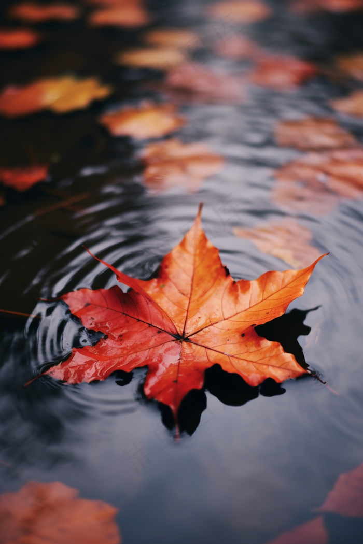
Camera-to-blurred fallen leaf near (201, 86) range? Use millimetres. -> 463 mm
